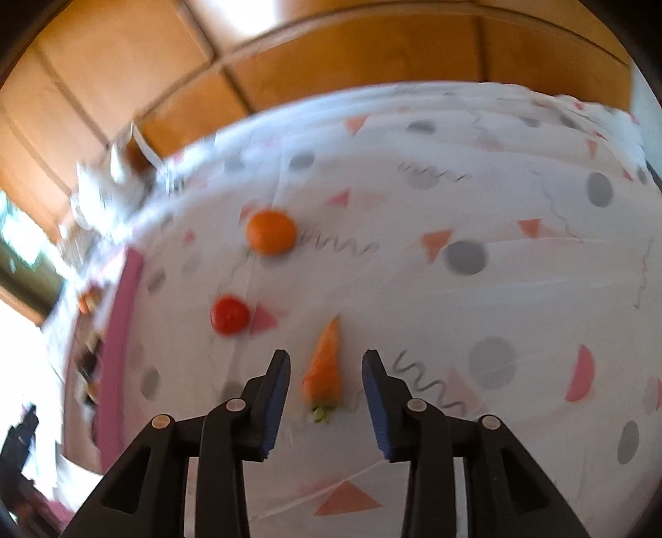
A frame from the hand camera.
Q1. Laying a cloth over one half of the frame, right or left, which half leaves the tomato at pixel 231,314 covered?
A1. left

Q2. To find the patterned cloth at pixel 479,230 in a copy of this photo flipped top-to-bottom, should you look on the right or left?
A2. right

